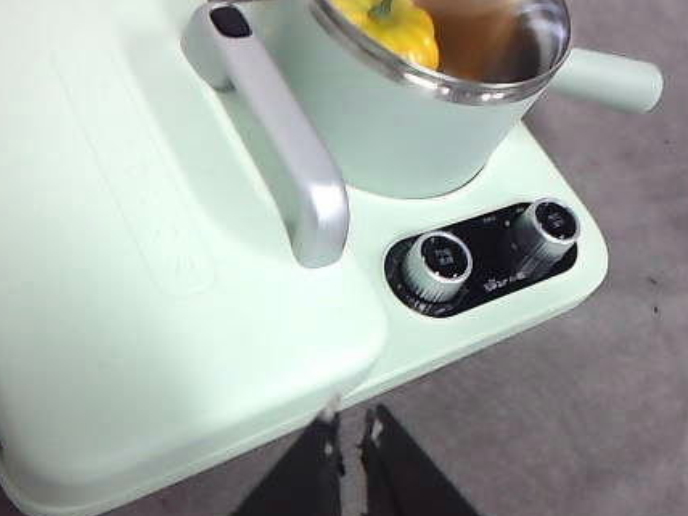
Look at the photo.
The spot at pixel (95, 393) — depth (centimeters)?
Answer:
Approx. 27.6 centimeters
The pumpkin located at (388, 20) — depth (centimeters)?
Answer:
Approx. 40.4 centimeters
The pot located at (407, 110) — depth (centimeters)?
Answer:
Approx. 35.6 centimeters
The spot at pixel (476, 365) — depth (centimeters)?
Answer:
Approx. 43.9 centimeters
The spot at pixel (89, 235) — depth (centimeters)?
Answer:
Approx. 30.8 centimeters
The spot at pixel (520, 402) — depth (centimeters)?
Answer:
Approx. 43.4 centimeters
